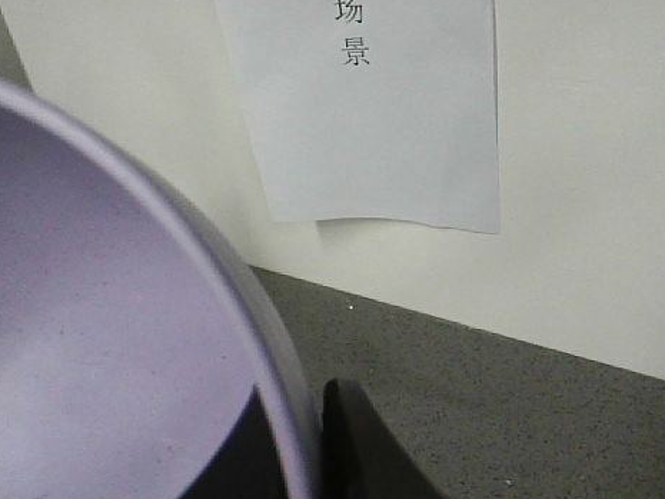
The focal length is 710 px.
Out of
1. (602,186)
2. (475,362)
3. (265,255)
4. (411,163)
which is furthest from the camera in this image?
(265,255)

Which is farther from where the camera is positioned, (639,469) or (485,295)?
(485,295)

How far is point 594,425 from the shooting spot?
545mm

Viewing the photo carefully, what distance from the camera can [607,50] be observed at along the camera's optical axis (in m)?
0.442

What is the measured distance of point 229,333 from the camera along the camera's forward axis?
0.449ft

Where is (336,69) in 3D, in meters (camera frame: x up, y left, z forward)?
(0.133, -0.003, 0.527)

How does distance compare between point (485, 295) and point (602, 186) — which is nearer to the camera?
point (602, 186)

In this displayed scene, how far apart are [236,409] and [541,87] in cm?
39.8

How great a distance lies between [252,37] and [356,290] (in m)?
0.292

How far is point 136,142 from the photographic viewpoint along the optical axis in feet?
2.624

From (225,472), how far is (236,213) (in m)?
0.695

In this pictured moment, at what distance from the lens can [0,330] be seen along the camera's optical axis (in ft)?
0.514

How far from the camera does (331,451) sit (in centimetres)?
9.6

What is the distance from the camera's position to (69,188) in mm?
135

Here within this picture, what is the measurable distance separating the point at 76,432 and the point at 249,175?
1.885 ft

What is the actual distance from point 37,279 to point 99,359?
0.070 ft

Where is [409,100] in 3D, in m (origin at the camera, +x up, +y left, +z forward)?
(0.109, -0.056, 0.523)

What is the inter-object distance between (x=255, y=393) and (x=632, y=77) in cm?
40.6

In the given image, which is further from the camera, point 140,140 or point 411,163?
point 140,140

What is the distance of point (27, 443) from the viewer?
0.516 ft

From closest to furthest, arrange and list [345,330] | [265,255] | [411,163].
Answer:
[411,163], [345,330], [265,255]

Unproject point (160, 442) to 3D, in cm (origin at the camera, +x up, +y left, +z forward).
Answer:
(-4.1, 3.6, 15.0)

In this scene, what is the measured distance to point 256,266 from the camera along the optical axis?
0.805 m
